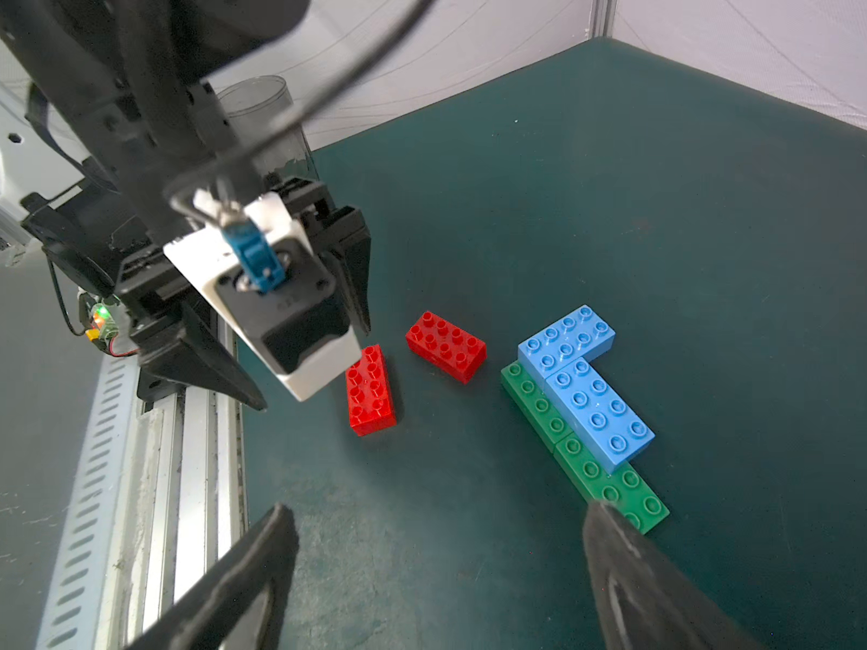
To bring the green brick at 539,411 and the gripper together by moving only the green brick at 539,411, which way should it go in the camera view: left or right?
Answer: left
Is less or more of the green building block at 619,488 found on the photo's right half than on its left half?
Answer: more
